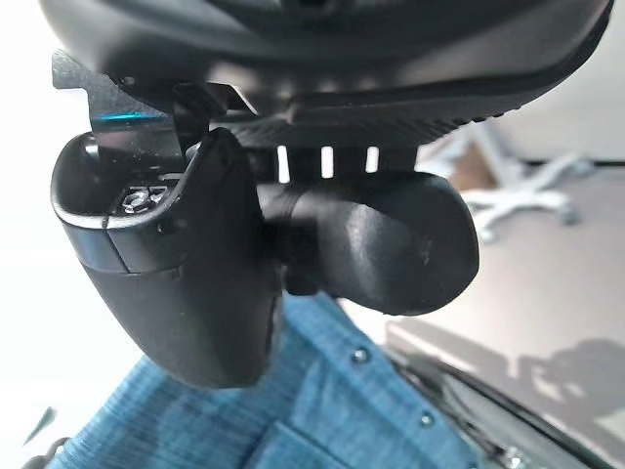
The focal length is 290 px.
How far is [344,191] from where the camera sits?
0.274 feet

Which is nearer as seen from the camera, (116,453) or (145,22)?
(145,22)

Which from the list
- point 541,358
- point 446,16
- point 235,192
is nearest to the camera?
point 446,16

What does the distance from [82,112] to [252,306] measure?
0.06 m

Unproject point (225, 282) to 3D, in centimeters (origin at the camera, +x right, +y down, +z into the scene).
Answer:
(-2.1, 1.0, 7.0)

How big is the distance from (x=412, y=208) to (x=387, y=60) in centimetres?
3.7

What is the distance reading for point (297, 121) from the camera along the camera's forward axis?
6.3 cm

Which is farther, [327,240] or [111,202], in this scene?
[327,240]

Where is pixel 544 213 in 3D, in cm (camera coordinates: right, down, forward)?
(74.2, -9.2, 96.1)

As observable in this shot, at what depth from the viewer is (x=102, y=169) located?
63 millimetres

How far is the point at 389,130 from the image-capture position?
7.5 centimetres

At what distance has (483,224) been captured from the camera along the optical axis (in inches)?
39.87

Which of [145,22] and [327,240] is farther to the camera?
[327,240]

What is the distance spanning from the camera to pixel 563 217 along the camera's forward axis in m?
0.93

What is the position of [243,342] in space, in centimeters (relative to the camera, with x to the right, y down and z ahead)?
(-1.9, 2.8, 8.3)

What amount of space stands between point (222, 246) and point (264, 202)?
3.7cm

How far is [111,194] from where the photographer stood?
0.203 ft

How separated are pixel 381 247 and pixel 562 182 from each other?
1.27m

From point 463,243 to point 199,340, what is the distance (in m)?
0.08

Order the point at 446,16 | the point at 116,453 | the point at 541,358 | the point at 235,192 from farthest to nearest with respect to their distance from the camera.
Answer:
the point at 541,358
the point at 116,453
the point at 235,192
the point at 446,16

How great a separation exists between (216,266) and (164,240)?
0.01 metres

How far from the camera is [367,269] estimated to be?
81mm

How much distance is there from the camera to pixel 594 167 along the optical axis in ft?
3.31
